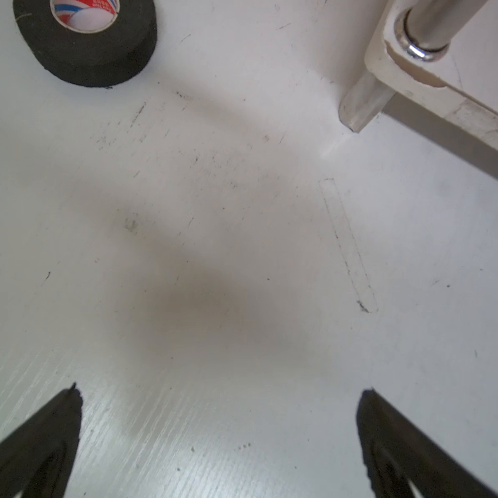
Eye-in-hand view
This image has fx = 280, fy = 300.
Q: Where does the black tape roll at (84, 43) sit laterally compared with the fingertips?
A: About 8.5 centimetres to the left.
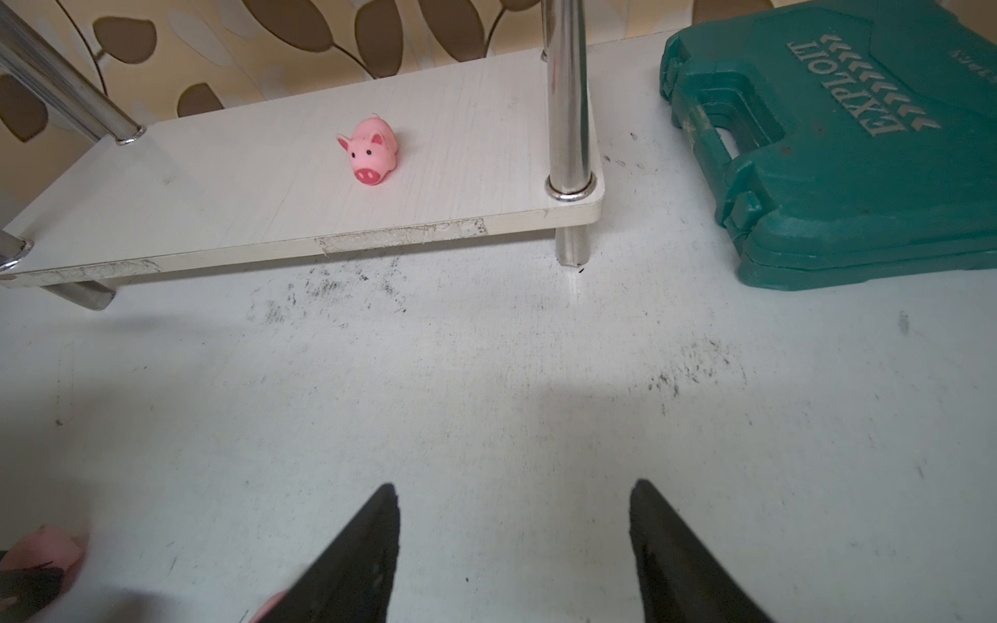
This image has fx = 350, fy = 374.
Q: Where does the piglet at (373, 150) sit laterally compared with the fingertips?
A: About 9.7 centimetres to the left.
